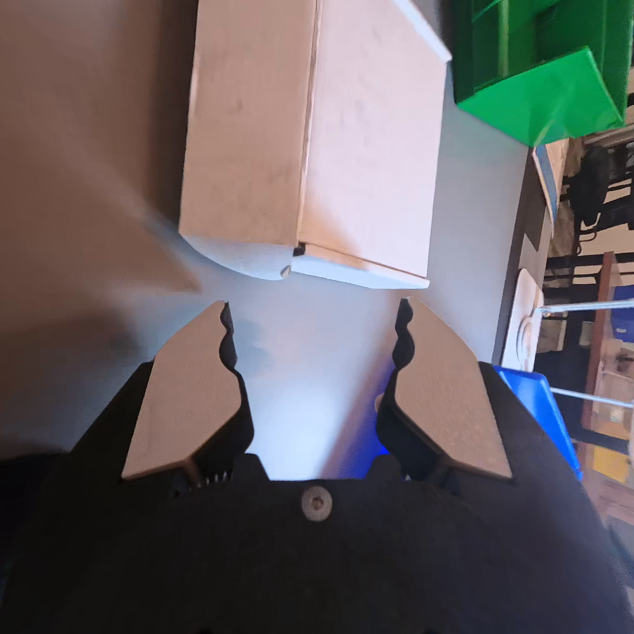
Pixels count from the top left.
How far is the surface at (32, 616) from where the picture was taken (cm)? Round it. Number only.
4

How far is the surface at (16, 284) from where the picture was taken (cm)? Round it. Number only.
10

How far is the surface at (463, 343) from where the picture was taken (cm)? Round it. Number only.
10

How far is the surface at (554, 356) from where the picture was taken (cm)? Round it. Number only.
164

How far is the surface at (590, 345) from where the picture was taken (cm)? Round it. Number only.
134

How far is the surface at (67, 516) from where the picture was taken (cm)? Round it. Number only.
5

